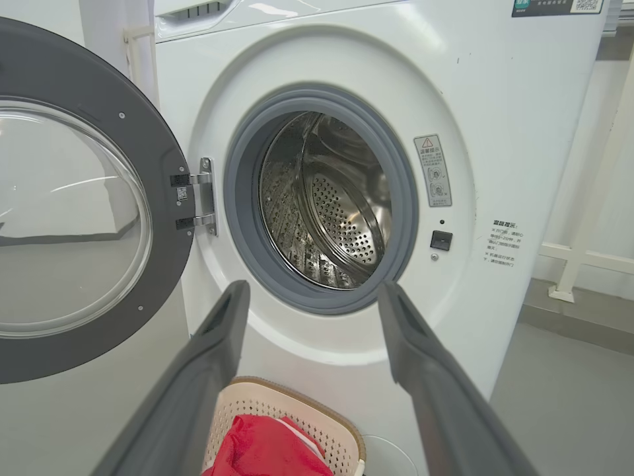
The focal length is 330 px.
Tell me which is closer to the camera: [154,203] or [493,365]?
[493,365]

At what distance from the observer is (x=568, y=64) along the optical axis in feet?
0.90

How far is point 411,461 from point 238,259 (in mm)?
413

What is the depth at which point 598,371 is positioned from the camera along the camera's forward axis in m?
0.84

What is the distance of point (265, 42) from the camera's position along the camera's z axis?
420 mm

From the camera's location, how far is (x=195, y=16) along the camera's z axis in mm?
465

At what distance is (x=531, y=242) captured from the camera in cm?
32.6

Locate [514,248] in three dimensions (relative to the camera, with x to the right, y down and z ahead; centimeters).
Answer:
(20.0, 1.1, 33.5)

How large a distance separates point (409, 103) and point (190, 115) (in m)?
0.35

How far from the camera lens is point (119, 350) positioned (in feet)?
2.70

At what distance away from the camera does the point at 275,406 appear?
22.90 inches

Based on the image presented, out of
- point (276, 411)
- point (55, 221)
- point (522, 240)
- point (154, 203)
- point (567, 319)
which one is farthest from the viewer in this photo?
point (567, 319)

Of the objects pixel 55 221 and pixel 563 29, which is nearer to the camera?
pixel 563 29

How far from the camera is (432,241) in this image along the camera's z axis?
1.284 feet

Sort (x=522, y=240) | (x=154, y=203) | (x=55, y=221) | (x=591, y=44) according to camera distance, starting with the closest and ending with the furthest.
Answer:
(x=591, y=44)
(x=522, y=240)
(x=55, y=221)
(x=154, y=203)

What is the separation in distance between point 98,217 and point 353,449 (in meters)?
0.50

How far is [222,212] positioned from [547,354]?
36.29 inches

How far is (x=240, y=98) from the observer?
475 mm

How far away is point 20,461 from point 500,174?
0.87 metres

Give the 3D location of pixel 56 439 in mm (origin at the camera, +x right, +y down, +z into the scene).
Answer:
(-493, 383, 574)

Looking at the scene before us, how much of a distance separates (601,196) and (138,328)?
1.16 metres

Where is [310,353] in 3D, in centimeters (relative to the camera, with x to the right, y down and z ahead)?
(-1.1, 19.1, 53.9)

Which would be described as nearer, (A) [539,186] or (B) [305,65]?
(A) [539,186]
